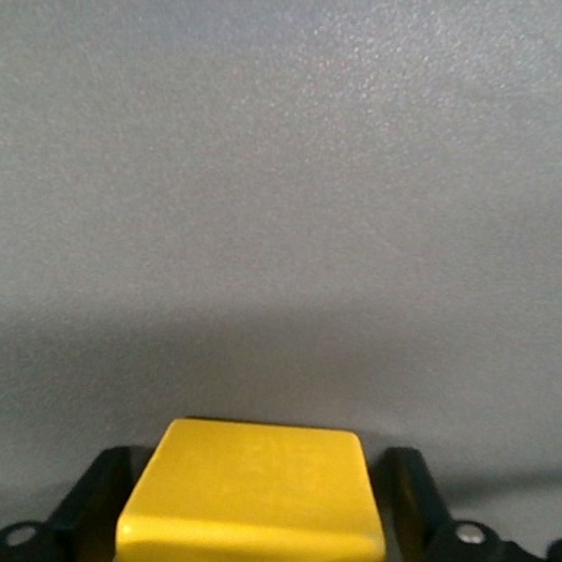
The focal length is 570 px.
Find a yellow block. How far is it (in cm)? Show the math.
Position in the image: (248, 529)
Endpoints: (119, 523), (379, 523)
Span in the image = 379 - 119 = 260 px
True span ≈ 4.7 cm
Distance = focal length * true span / span in the image = 570 * 4.7 / 260 = 10.3 cm
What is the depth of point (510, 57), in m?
0.14
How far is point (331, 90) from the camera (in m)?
0.14
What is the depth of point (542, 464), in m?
0.15
